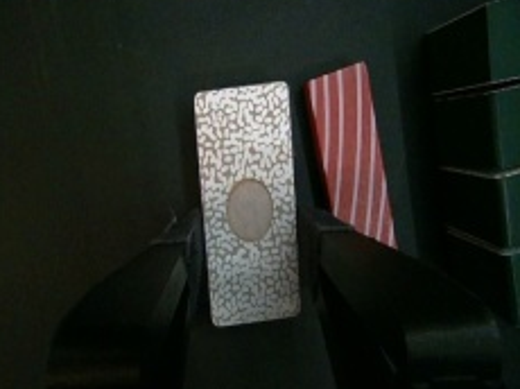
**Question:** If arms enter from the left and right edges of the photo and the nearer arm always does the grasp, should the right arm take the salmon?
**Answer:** yes

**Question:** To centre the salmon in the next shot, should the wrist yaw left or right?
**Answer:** right

